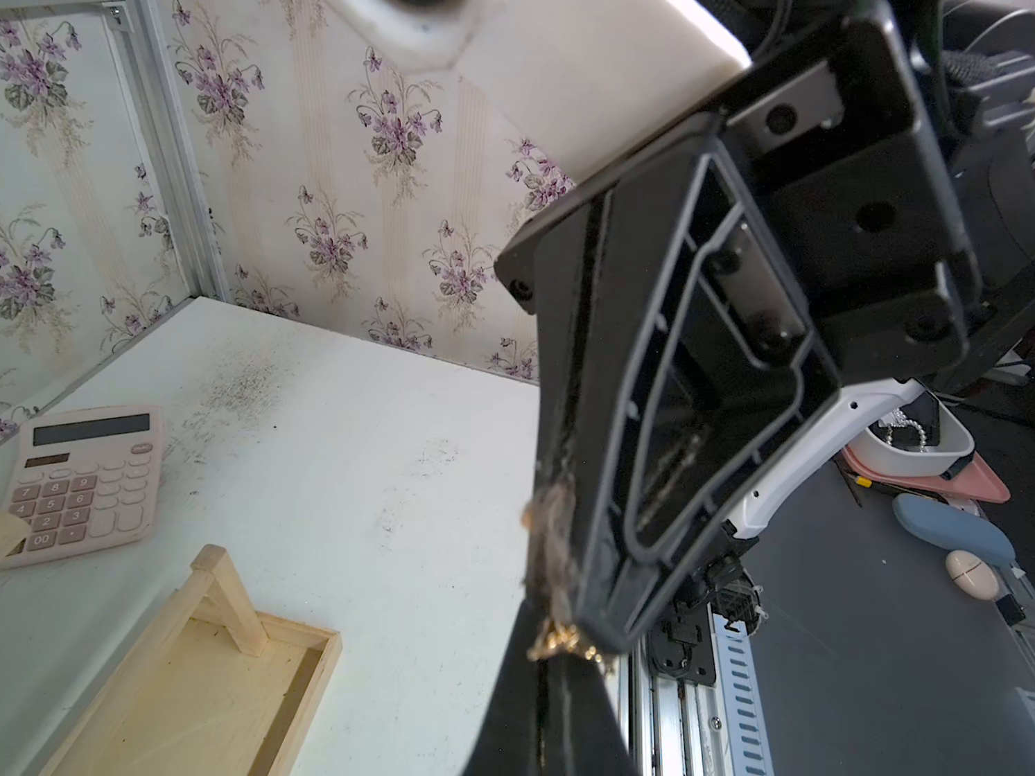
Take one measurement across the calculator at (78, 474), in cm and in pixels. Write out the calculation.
Physical span ≈ 15.0 cm
Edges: (73, 411), (85, 552)
Apparent span = √((85 − 73)² + (552 − 411)²) = 142 px
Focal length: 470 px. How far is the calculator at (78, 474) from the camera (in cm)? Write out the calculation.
Depth = focal length × physical span ÷ apparent span = 470 × 15.0 ÷ 142 = 49.6 cm
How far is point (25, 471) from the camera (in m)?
0.47
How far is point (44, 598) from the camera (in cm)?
41.7
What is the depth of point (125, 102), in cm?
59.1
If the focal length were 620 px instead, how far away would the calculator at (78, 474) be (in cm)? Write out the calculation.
Depth = focal length × physical span ÷ apparent span = 620 × 15.0 ÷ 142 = 65.5 cm
